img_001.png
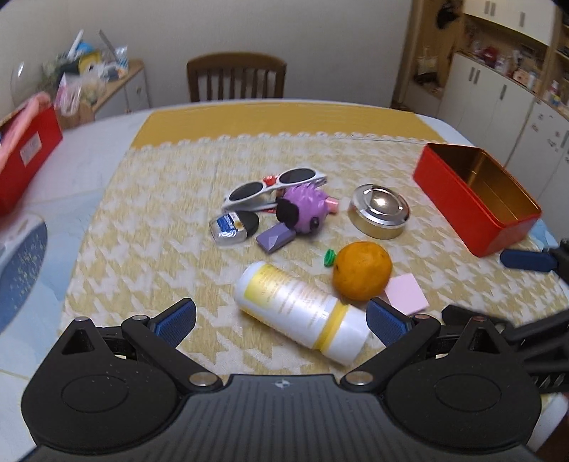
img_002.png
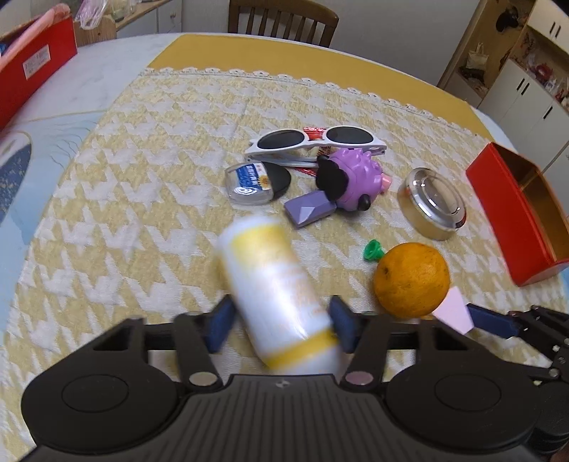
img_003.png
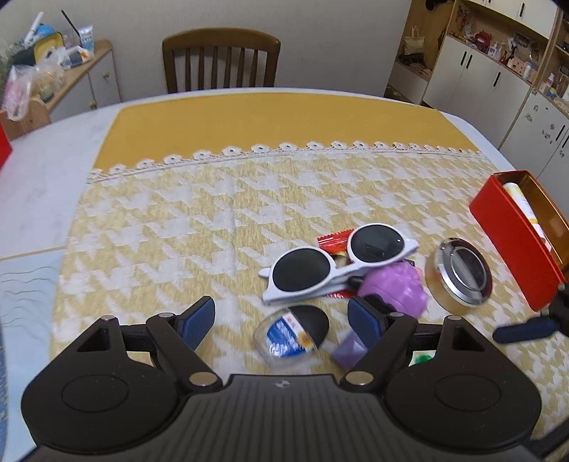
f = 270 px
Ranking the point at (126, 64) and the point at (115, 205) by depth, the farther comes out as the point at (126, 64).
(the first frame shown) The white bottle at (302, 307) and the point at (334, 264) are 6.0 cm apart.
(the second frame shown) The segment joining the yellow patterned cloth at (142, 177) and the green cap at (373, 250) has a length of 19.8 cm.
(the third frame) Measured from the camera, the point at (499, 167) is 40.6 cm away.
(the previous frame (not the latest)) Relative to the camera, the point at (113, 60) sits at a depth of 31.8 cm.
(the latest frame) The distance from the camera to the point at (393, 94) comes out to 232.5 cm.
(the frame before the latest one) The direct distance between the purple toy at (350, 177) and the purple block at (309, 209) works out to 3.9 cm.
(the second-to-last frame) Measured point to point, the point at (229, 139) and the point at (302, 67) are 22.1 cm apart.
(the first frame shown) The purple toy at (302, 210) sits 26.1 cm from the camera.
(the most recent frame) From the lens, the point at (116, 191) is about 24.0 cm away.
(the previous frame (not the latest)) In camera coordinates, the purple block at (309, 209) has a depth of 19.5 cm.
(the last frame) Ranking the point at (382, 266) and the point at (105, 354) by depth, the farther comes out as the point at (382, 266).
